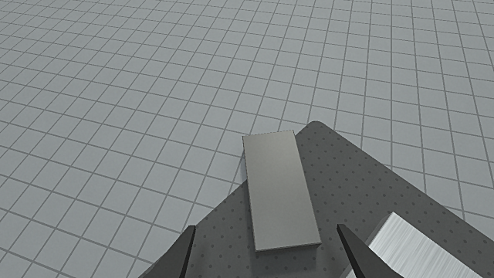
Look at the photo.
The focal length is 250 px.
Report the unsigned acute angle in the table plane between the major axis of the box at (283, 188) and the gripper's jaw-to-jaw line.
Approx. 84 degrees

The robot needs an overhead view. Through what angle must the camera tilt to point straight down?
Approx. 33 degrees

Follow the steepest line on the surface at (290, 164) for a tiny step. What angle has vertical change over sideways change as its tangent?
Approx. 0 degrees

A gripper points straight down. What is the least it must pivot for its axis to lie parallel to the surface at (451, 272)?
Approx. 90 degrees

